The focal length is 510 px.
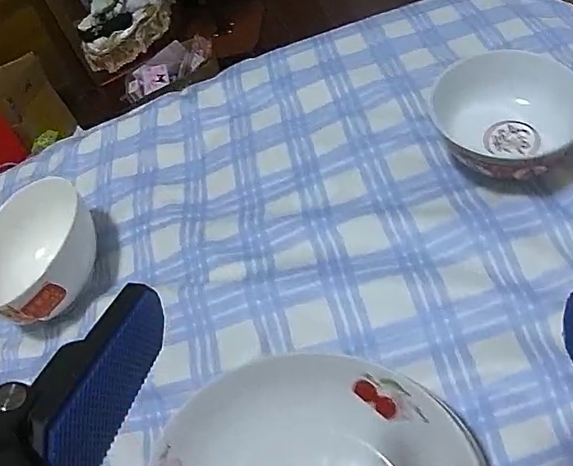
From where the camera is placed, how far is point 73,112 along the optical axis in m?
1.44

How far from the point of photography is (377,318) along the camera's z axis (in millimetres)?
310

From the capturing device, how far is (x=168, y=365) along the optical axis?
1.116 ft

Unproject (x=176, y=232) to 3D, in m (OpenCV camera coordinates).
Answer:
(-0.090, 0.001, 0.410)

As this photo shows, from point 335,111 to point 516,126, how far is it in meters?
0.16

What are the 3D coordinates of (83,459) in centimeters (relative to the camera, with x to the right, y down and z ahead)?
(-3.7, 4.1, 7.9)

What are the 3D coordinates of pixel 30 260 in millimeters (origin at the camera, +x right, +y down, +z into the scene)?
(-245, 35, 442)

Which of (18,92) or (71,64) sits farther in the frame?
(71,64)

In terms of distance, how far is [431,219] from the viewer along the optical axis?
1.090 feet

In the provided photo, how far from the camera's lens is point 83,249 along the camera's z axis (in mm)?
386

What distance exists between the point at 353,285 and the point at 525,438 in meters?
0.14

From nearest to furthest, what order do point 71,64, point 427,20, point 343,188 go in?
point 343,188
point 427,20
point 71,64

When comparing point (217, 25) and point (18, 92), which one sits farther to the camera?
point (217, 25)

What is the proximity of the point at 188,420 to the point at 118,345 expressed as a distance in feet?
0.69

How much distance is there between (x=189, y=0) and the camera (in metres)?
1.56

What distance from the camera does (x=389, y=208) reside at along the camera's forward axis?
355 mm

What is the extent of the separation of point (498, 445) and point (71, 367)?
23.8 cm

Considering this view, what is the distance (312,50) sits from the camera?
49.4 cm

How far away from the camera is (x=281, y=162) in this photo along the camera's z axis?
1.396ft

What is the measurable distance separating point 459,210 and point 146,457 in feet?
0.89

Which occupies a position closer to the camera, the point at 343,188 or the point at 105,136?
the point at 343,188

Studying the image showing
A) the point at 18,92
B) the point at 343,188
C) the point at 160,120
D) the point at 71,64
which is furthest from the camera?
the point at 71,64

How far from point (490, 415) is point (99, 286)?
32.0 centimetres
